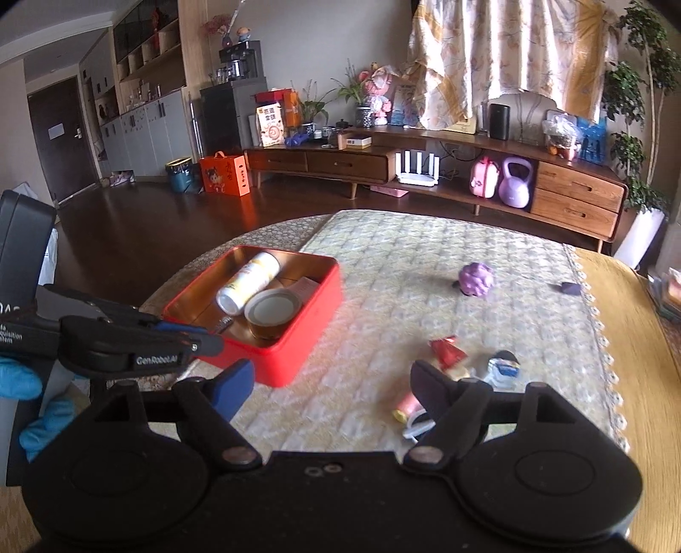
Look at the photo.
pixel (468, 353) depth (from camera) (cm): 35.9
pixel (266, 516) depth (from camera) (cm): 4.1
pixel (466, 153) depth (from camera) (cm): 173.4
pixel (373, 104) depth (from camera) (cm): 173.8
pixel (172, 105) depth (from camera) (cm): 233.1
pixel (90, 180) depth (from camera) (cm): 378.2
